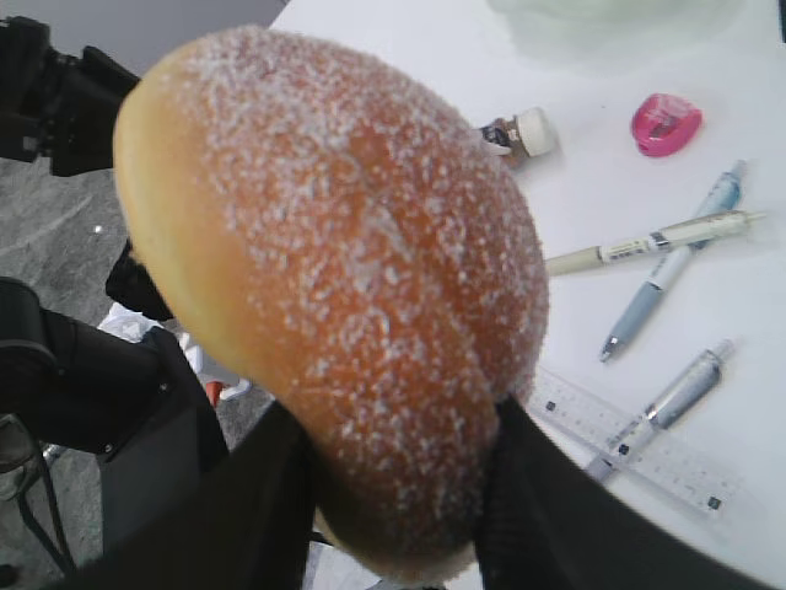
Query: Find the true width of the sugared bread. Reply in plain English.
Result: I'd put it at 8.1 centimeters.
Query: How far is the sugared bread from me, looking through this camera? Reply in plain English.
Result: I'd say 8.4 centimeters.
